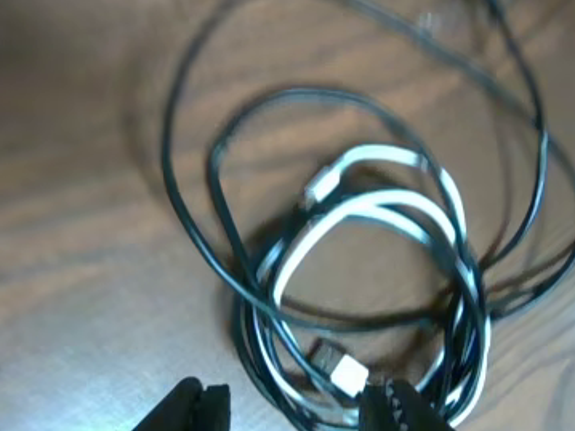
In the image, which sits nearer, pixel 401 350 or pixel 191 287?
pixel 191 287

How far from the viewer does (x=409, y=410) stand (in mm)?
78

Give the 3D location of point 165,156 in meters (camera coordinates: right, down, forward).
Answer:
(-0.054, -0.026, 0.231)

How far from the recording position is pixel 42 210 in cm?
20.9

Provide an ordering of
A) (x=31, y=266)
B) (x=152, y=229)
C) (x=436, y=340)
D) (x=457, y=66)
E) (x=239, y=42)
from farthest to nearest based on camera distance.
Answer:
(x=457, y=66) → (x=436, y=340) → (x=239, y=42) → (x=152, y=229) → (x=31, y=266)

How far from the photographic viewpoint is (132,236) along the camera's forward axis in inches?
8.75

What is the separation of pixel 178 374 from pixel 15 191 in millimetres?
100

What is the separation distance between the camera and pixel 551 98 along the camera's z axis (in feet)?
1.100

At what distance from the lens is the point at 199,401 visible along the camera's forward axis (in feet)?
0.298

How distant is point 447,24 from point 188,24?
0.156 m

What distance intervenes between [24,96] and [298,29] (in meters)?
0.132

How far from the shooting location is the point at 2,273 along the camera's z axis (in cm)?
20.1

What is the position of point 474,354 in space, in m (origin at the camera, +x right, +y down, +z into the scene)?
(0.094, 0.070, 0.257)

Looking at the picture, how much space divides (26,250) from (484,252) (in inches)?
9.32

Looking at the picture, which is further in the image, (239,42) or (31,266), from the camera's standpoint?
(239,42)

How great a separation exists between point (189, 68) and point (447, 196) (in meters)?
0.151

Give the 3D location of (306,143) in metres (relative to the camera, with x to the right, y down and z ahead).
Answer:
(0.010, -0.036, 0.260)

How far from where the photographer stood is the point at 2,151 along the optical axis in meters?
0.206

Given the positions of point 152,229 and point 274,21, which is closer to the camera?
point 152,229

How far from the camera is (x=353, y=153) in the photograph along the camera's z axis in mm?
267

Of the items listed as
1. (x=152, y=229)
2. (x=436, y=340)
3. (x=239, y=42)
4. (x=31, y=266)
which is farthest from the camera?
(x=436, y=340)

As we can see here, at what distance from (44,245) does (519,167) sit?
10.52 inches

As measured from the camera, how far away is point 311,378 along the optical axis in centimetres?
24.0
